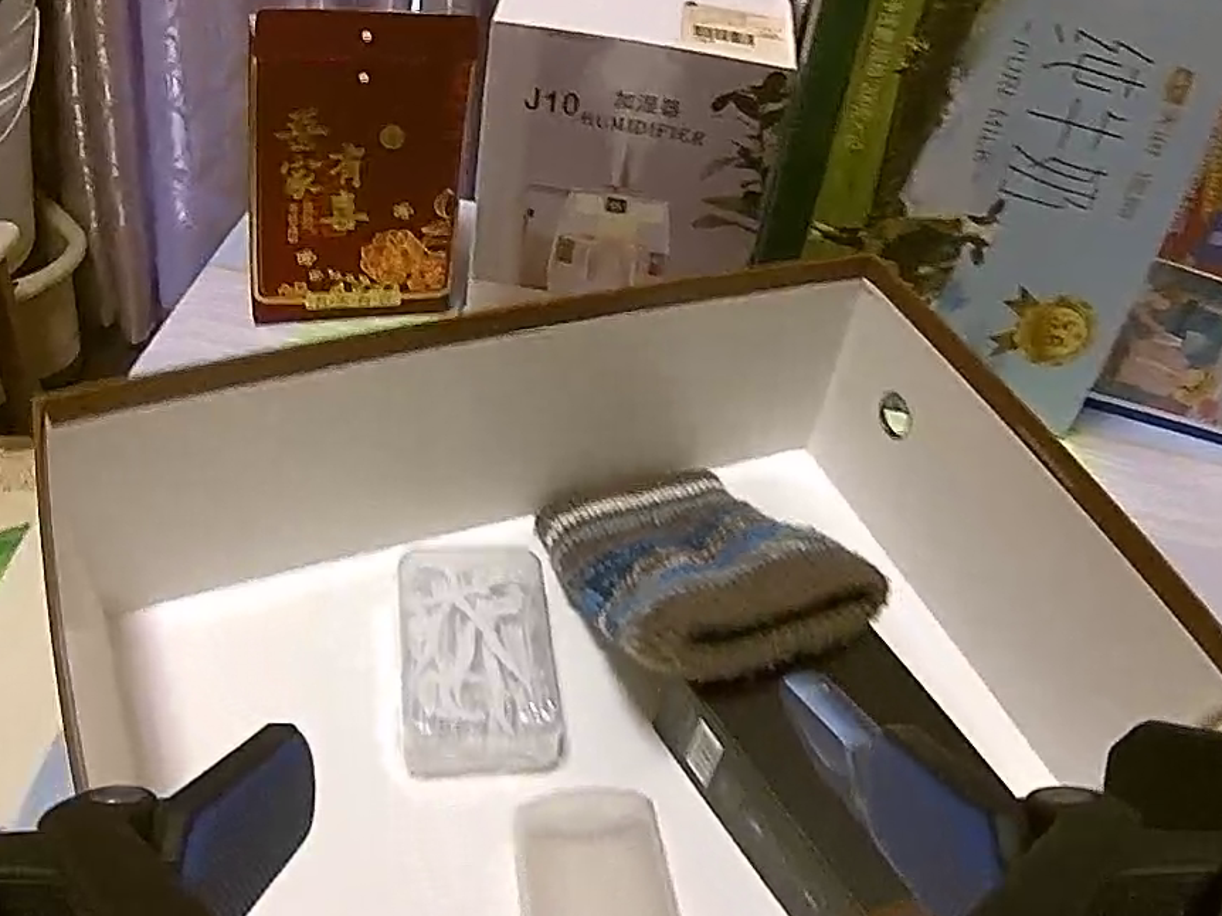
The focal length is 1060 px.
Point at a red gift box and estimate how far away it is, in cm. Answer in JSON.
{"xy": [359, 168], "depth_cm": 48.6}
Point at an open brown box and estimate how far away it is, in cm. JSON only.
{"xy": [1075, 494], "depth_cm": 36.3}
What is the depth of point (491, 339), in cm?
38.2
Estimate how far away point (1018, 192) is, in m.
0.45
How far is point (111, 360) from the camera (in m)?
1.59
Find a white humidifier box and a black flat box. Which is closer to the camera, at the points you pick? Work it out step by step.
White humidifier box: pixel (635, 153), depth ≈ 46.3 cm
Black flat box: pixel (791, 791), depth ≈ 33.6 cm
Comparison: 33.6 < 46.3
Closer to the camera: black flat box
